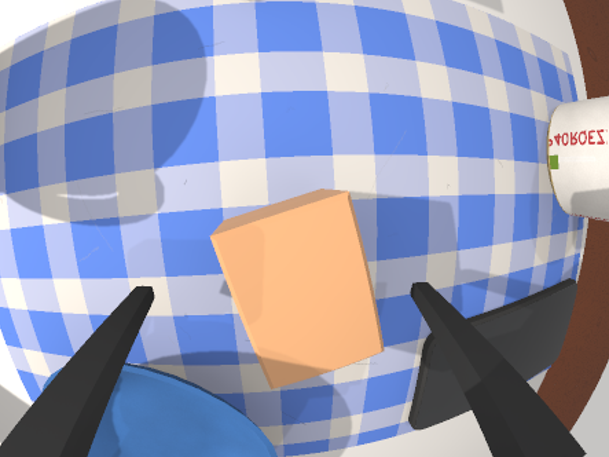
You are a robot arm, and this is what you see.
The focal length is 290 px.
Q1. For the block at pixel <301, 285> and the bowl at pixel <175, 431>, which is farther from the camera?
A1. The bowl

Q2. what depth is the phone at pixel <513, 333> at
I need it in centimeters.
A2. 13.7 centimeters

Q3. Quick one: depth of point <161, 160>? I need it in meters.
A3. 0.101 meters

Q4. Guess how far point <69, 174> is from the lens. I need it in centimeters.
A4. 9.3 centimeters

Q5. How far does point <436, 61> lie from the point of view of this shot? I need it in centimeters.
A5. 11.3 centimeters

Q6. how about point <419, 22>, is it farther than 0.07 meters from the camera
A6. Yes

